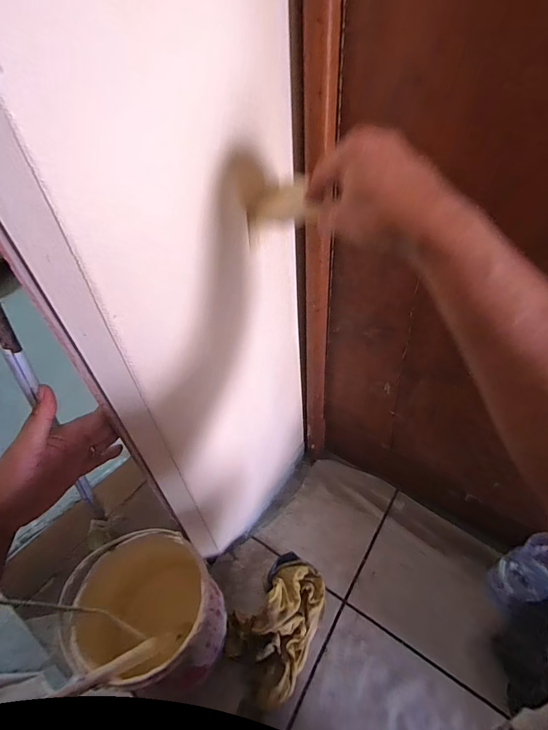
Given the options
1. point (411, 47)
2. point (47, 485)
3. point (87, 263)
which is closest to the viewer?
point (87, 263)

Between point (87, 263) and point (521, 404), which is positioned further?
point (87, 263)

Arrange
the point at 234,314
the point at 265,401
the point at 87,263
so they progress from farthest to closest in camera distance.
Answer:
the point at 265,401 > the point at 234,314 > the point at 87,263

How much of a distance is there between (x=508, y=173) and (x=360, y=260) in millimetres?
187

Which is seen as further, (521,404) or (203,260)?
(203,260)

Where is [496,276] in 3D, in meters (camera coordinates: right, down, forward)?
(0.131, -0.052, 0.220)

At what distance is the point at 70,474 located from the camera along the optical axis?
37.7cm

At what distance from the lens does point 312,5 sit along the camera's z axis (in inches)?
12.61

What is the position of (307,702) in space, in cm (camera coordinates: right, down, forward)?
(5.0, 50.0, 55.3)

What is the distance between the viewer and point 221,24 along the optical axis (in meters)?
0.280

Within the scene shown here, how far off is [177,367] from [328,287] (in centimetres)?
25.3

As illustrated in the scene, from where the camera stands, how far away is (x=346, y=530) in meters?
0.727

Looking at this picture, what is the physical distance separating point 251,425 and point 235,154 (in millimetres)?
384

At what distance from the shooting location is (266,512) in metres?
0.772

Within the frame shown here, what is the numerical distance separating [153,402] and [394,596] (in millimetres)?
559

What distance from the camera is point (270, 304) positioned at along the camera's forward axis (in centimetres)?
50.4

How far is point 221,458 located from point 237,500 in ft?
0.483

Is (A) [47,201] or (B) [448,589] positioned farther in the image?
(B) [448,589]

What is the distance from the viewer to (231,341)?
45.8cm

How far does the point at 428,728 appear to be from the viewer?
517mm

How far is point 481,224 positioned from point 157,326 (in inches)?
10.50

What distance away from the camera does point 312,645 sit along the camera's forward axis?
0.599 metres

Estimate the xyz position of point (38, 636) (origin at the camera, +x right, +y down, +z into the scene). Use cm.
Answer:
(-41.1, 47.4, 65.1)
